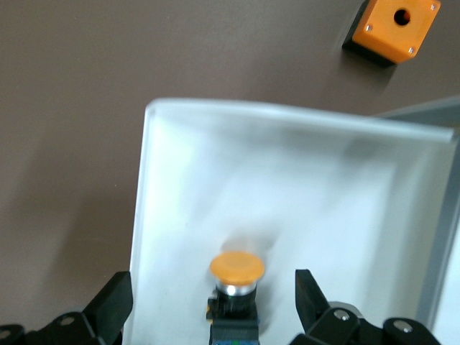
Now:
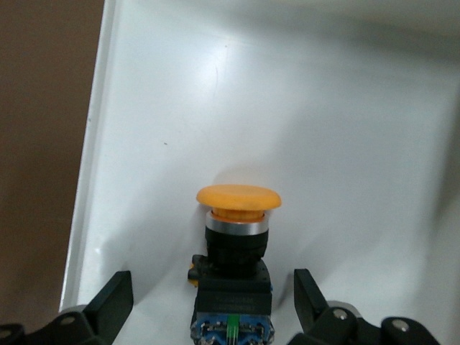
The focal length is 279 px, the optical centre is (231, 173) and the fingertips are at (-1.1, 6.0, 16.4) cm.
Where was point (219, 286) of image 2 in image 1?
[225, 324]
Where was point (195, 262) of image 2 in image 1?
[210, 304]
